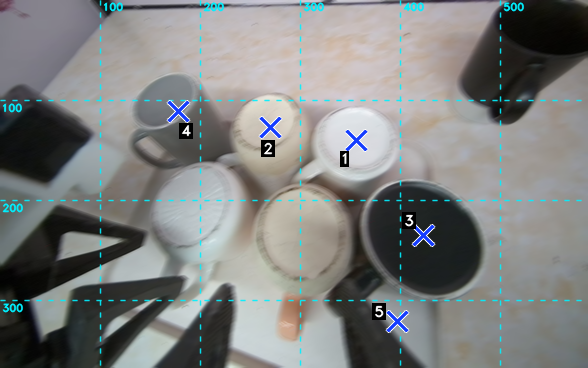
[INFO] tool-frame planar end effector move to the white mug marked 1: 2.8 inches right, 1.0 inches up
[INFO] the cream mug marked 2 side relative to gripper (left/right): left
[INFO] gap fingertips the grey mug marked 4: 7.7 inches
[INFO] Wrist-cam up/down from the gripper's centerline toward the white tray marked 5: down
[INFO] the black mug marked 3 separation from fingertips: 4.4 inches
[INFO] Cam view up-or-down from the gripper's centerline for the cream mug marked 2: up
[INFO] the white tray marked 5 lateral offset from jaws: 4.5 inches right
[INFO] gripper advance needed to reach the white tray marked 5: 2.3 inches
